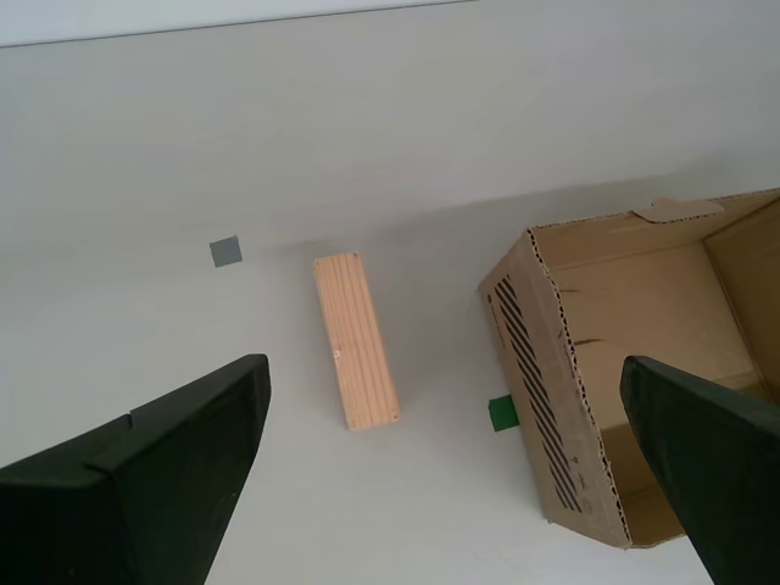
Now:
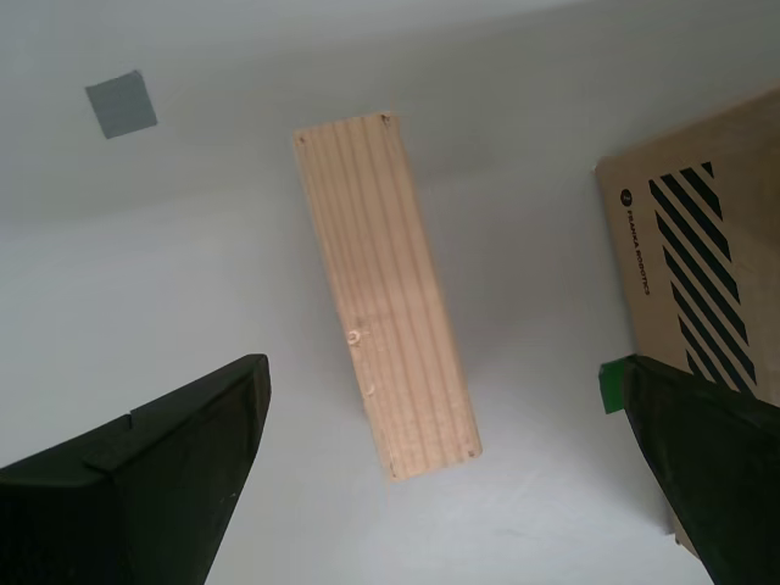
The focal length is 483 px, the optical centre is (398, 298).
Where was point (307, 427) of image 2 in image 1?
[309, 428]
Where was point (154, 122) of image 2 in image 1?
[240, 259]
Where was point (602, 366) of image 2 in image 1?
[490, 400]
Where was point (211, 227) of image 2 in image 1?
[264, 313]
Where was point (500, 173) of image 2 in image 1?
[423, 288]
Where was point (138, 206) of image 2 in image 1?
[227, 301]
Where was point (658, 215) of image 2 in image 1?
[500, 304]
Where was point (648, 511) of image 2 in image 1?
[527, 499]
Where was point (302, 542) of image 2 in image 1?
[301, 505]
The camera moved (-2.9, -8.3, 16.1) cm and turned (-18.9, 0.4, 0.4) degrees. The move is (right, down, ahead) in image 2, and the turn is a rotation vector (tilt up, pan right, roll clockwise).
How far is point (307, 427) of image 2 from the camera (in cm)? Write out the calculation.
Match in image 1: (309, 428)
Lens distortion: small
Corrected for the turn = (309, 428) rotated by (18.9, -0.4, -0.4) degrees = (309, 266)
Parallax in y = 266 - 427 = -161 px
Pixels from centre = 266 - 298 = -32 px
Depth = (focal length · move down - pixels from centre · move ahead) / parallax = (483 · (-8.3) - (-32) · 16.1) / (-161) = (-4008.9 - (-515.2)) / (-161) = -3493.7 / (-161) = 21.7 cm
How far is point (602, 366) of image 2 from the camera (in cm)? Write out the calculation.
Match in image 1: (490, 400)
Lens distortion: small
Corrected for the turn = (490, 400) rotated by (18.9, -0.4, -0.4) degrees = (485, 238)
Parallax in y = 238 - 366 = -128 px
Pixels from centre = 238 - 298 = -60 px
Depth = (focal length · move down - pixels from centre · move ahead) / parallax = (483 · (-8.3) - (-60) · 16.1) / (-128) = (-4008.9 - (-966)) / (-128) = -3042.9 / (-128) = 23.8 cm
